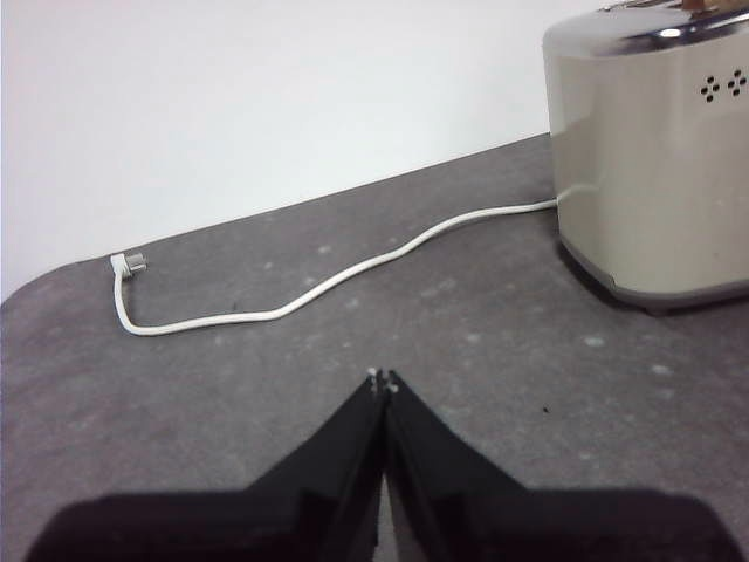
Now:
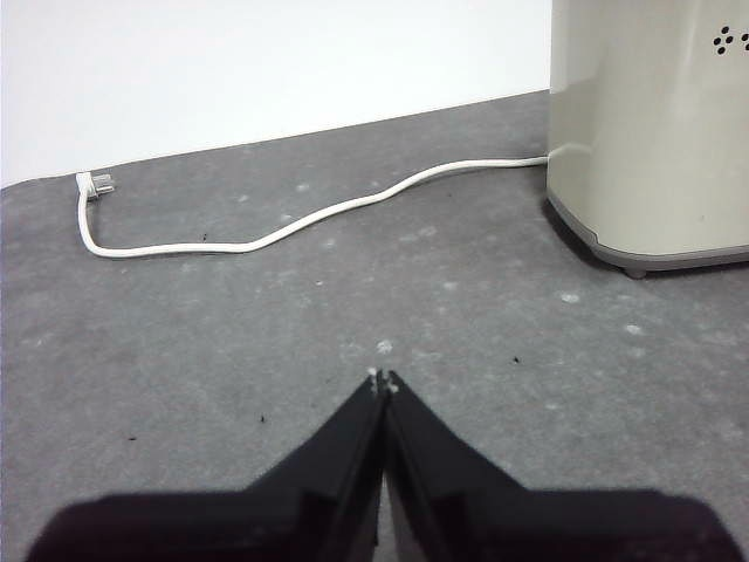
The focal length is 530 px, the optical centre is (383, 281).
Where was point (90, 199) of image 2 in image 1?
[125, 279]
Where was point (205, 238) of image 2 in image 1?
[235, 308]
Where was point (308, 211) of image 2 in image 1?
[331, 273]
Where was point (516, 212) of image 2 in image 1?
[533, 258]
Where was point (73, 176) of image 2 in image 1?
[107, 257]
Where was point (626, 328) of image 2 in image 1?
[653, 369]
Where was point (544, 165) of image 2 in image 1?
[555, 208]
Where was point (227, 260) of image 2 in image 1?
[257, 329]
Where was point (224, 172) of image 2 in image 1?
[248, 241]
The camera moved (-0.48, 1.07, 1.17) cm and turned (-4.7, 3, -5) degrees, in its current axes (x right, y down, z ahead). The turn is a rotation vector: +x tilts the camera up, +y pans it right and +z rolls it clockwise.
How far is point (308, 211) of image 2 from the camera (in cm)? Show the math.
Match in image 1: (331, 273)
Lens distortion: small
Corrected for the turn = (331, 273) rotated by (4.7, -3, 5) degrees = (305, 223)
Parallax in y = 223 - 211 = 12 px
Pixels from centre = 223 - 281 = -58 px
Depth = (focal length · move down - pixels from centre · move ahead) / parallax = (530 · 1.07 - (-58) · 1.17) / 12 = (567.1 - (-67.86)) / 12 = 634.96 / 12 = 52.9 cm
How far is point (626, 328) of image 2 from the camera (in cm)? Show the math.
Match in image 1: (653, 369)
Lens distortion: small
Corrected for the turn = (653, 369) rotated by (4.7, -3, 5) degrees = (610, 344)
Parallax in x = 610 - 626 = -16 px
Pixels from centre = 610 - 383 = 227 px
Depth = (focal length · move right - pixels from centre · move ahead) / parallax = (530 · (-0.48) - 227 · 1.17) / (-16) = (-254.4 - 265.59) / (-16) = -519.99 / (-16) = 32.5 cm
